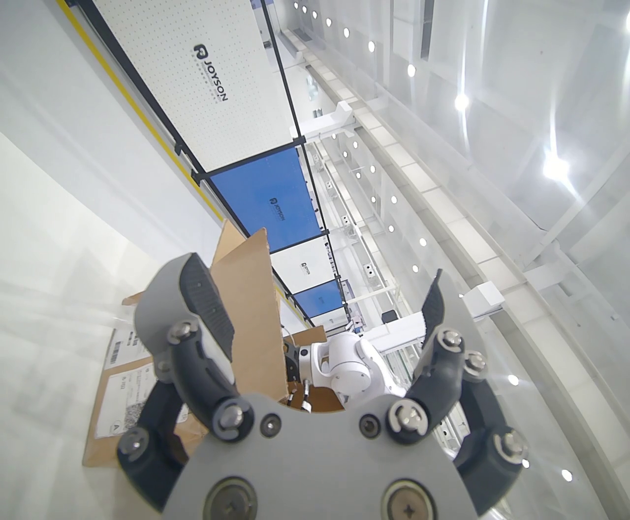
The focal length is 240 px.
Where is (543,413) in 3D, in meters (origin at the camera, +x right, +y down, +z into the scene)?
(6.284, 4.342, 6.023)

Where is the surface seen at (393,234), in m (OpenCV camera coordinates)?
(3.160, -1.117, 10.301)

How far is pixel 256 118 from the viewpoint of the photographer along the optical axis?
2.09 meters

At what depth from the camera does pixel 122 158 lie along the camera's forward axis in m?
1.40

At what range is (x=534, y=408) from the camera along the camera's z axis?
6.19 metres

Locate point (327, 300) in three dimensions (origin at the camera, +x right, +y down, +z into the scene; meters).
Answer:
(0.158, 0.900, 5.311)

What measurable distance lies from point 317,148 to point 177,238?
10161mm

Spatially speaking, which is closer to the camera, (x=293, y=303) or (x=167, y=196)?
(x=167, y=196)

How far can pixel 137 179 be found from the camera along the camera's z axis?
1.48 meters

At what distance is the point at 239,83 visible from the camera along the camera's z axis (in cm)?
185.0

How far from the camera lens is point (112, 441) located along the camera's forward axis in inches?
9.53

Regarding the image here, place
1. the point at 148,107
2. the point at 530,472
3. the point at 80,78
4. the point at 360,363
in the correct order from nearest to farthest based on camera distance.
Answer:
the point at 360,363
the point at 80,78
the point at 148,107
the point at 530,472

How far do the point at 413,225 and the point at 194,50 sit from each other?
894.0 centimetres

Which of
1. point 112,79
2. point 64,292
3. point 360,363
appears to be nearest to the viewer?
point 64,292

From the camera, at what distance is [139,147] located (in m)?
1.61

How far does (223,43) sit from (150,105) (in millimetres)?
807

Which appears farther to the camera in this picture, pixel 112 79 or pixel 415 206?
pixel 415 206

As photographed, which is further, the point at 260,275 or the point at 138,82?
the point at 138,82

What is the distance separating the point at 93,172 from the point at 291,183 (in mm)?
1847

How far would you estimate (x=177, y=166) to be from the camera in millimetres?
2064

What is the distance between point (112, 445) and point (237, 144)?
2.46m

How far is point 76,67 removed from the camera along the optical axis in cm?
118.3

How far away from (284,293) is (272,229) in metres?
1.76
